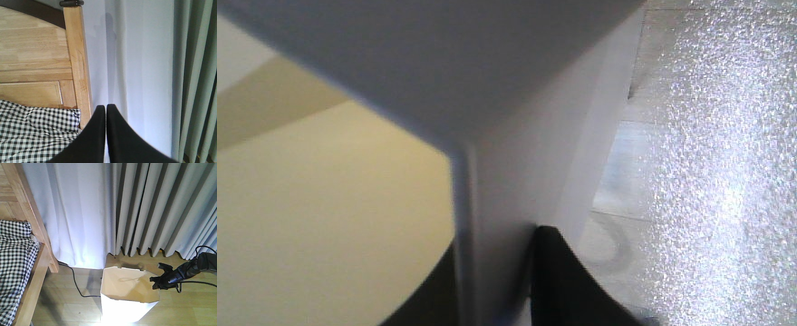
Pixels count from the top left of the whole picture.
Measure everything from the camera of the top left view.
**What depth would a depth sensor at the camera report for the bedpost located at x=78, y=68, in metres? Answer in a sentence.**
It's 0.701 m away.

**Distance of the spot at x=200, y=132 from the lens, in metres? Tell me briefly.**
Looks like 1.035 m.

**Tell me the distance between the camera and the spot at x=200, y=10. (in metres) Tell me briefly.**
Around 0.794 m.

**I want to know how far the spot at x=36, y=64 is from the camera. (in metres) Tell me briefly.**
Roughly 0.717 m from the viewpoint.

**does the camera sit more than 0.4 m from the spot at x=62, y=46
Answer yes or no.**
yes

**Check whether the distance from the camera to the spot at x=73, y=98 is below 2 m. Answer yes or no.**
yes

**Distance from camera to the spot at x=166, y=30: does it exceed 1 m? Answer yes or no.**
no

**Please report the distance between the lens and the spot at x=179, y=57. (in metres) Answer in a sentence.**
The depth is 0.861 m.

